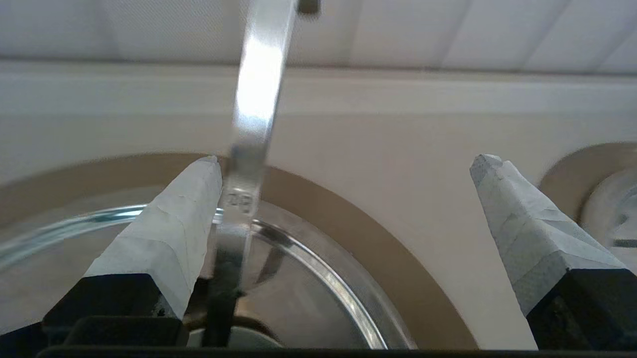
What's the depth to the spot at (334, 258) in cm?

18.9

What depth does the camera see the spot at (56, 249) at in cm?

17.4

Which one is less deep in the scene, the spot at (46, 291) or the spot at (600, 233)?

spot at (46, 291)

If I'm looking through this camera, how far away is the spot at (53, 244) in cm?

17.4

